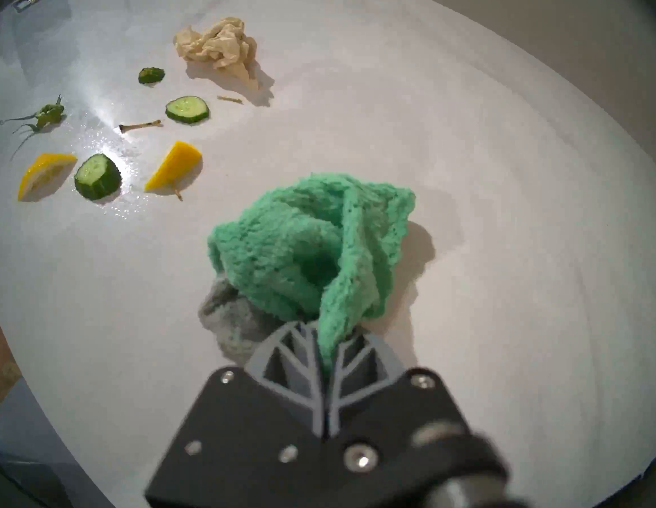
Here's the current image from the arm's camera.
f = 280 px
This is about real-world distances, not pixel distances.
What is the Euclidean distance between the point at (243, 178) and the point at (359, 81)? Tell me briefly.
Around 16.3 cm.
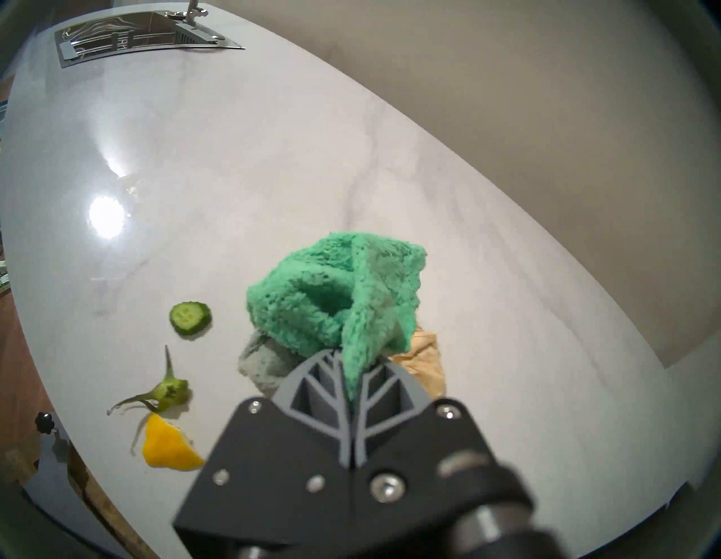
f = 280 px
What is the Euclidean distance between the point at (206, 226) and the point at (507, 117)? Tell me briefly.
Around 83.8 cm.
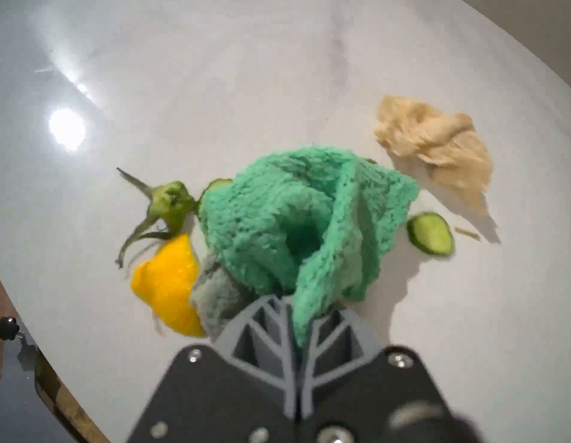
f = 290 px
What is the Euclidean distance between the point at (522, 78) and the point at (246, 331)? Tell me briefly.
Around 52.5 cm.
